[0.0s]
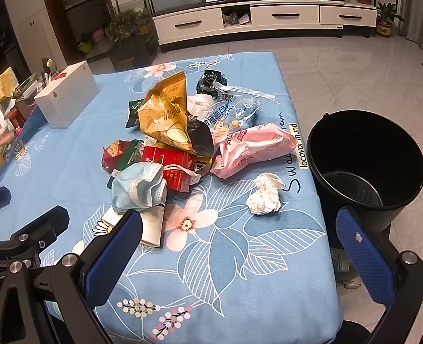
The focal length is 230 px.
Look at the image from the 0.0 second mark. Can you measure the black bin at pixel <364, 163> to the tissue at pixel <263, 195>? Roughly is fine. 302 mm.
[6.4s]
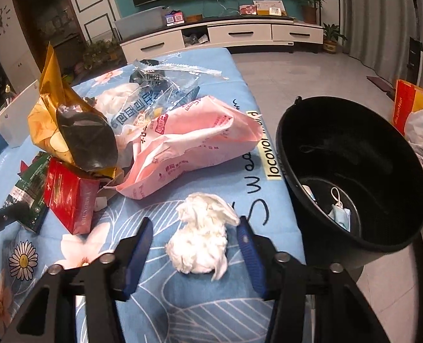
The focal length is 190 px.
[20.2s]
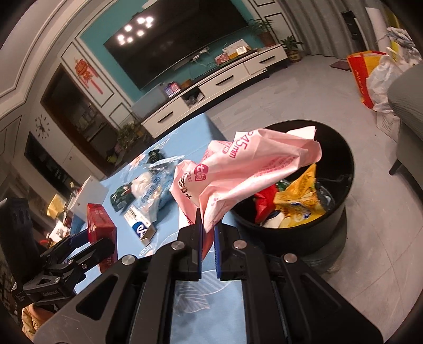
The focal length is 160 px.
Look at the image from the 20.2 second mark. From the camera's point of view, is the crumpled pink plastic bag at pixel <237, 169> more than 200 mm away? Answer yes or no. No.
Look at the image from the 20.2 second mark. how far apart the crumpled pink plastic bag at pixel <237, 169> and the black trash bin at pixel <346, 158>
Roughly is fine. 211 mm.
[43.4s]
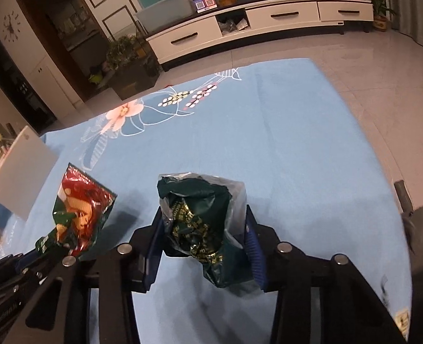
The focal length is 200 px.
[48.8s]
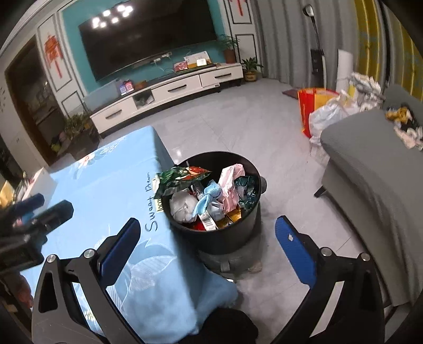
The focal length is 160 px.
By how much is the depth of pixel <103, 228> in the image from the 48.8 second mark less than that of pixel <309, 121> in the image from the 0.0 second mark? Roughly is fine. 673 mm.
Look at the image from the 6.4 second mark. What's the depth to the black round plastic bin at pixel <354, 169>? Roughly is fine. 267 mm.
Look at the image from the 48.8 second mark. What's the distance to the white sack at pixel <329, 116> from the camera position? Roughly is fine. 634 mm.
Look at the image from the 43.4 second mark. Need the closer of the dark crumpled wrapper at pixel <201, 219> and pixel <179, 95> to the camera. The dark crumpled wrapper at pixel <201, 219>.
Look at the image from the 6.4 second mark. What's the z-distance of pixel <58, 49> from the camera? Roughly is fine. 1903 mm.
